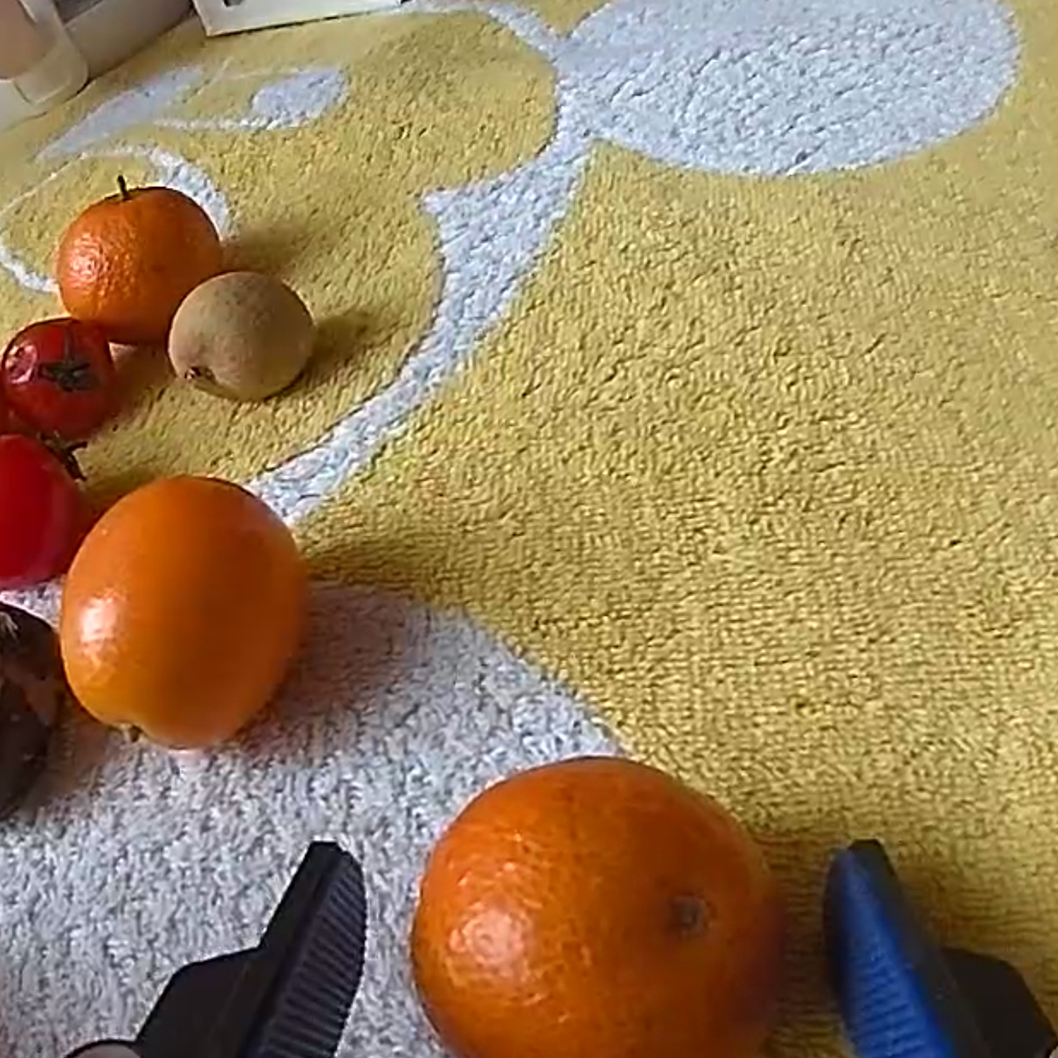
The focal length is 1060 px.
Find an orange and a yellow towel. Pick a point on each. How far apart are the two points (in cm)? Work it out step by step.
Orange: at (601, 930), depth ≈ 9.5 cm
Yellow towel: at (1010, 420), depth ≈ 16.8 cm
Offset in the image plane ≈ 9.4 cm
Depth offset = 16.8 − 9.5 = 7.3 cm
Total distance = √(offset in the image plane² + depth offset²) = √(9.4² + 7.3²) = 11.9 cm
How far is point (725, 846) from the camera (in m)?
0.103
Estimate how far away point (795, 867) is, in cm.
12.9
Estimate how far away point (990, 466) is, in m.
0.163
